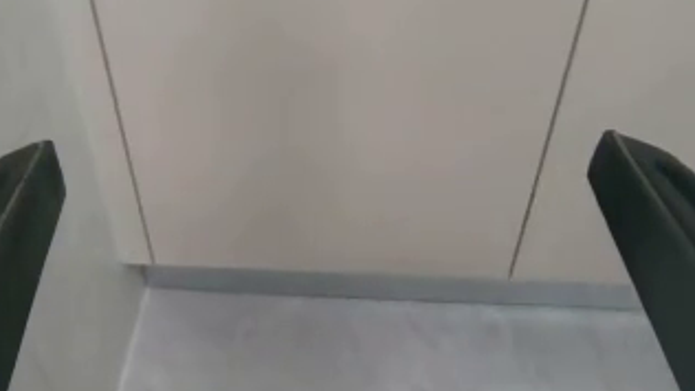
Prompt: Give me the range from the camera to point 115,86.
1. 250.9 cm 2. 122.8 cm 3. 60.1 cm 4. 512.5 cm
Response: 3

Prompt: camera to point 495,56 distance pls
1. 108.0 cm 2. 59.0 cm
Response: 2

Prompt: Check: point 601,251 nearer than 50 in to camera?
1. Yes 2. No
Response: 1

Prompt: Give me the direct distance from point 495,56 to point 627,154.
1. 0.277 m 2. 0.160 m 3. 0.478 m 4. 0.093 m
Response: 3

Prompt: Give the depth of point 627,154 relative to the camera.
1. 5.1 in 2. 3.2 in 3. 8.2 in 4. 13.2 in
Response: 1

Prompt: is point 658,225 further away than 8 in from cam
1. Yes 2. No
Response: 2

